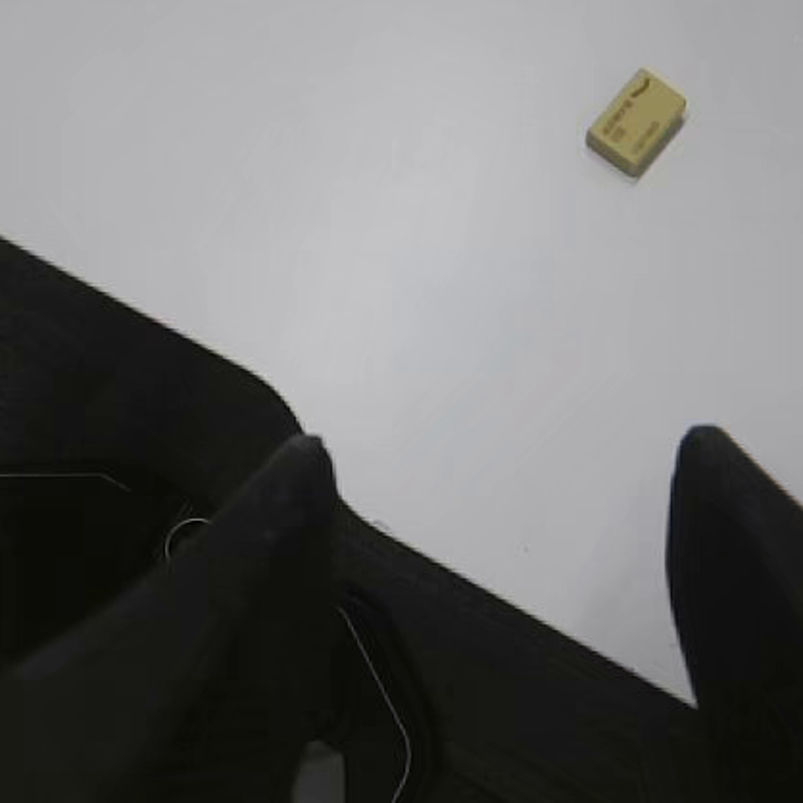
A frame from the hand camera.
**Question:** What is the longest dimension of the eraser at pixel (644, 116)? No need to be exact. Reply in plain English.
**Answer:** around 0.03 m

**Question:** What's the camera's distance to the eraser at pixel (644, 116)? No need to be exact. Reply in plain English.
**Answer:** Somewhere near 0.33 m.

